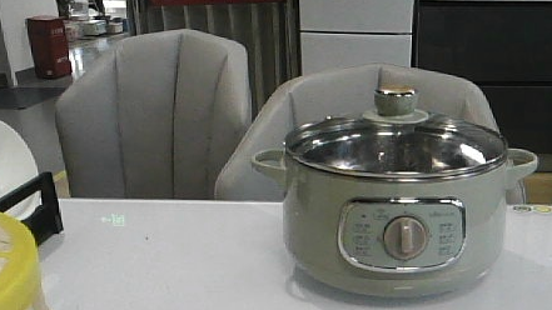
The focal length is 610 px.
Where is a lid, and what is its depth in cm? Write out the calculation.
Location: (434, 148)
Edges: (287, 152), (505, 144)
Span in the image = sqrt((505 - 287)^2 + (152 - 144)^2) = 218 px
Physical span: about 22.6 cm
Depth = focal length * physical span / span in the image = 610 * 22.6 / 218 = 63.2 cm
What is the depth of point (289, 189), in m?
0.63
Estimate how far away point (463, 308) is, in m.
0.62
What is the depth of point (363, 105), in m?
1.06
